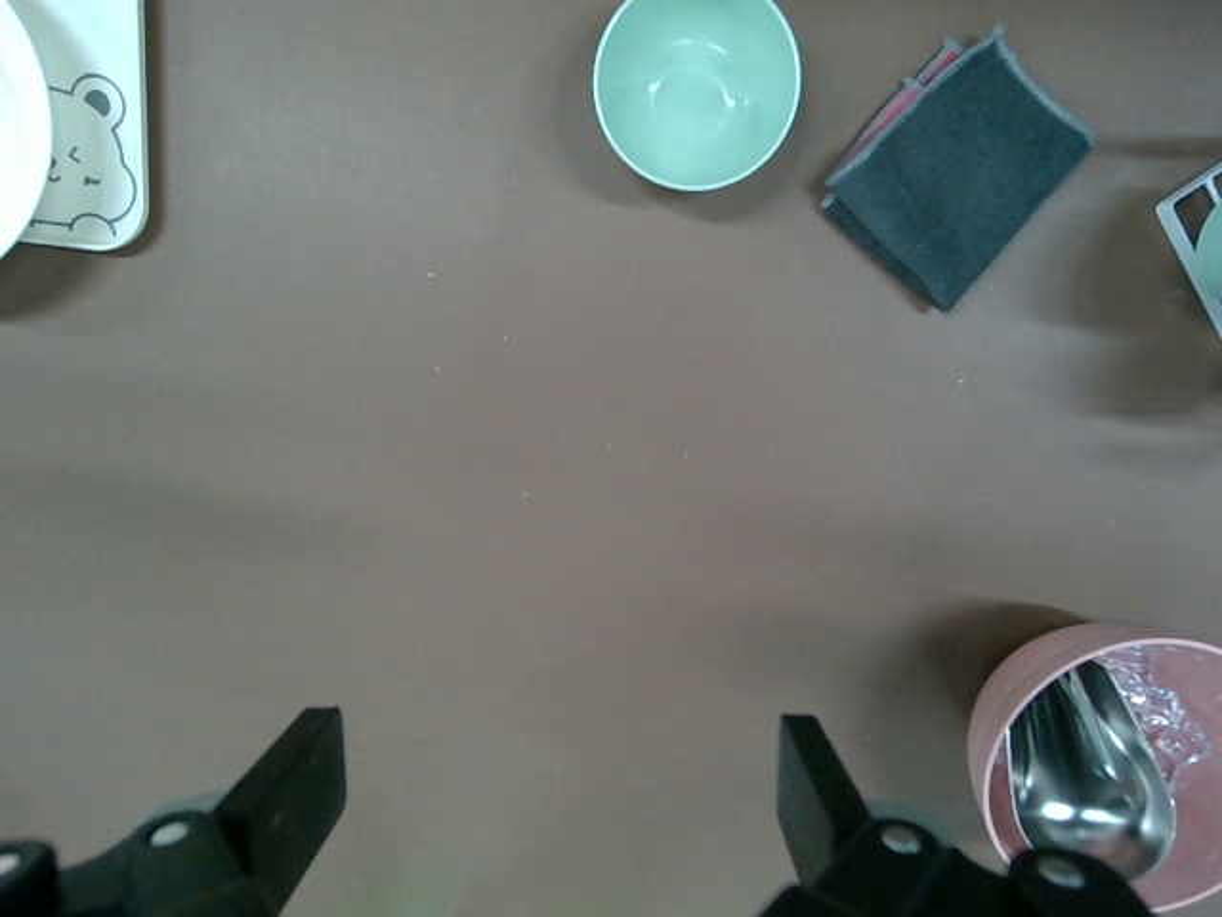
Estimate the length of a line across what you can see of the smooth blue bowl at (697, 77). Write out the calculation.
True size ≈ 12.3 cm
Opposite edges: (594, 95), (799, 95)
Size in the image = 799 - 594 = 205 px
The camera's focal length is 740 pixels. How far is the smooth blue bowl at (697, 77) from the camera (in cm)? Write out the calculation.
Depth = focal length · true size / size in the image = 740 · 12.3 / 205 = 44.4 cm
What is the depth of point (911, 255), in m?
0.479
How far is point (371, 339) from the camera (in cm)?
51.3
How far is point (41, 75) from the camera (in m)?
0.470
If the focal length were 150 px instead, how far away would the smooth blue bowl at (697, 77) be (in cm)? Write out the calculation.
Depth = focal length · true size / size in the image = 150 · 12.3 / 205 = 9.0 cm
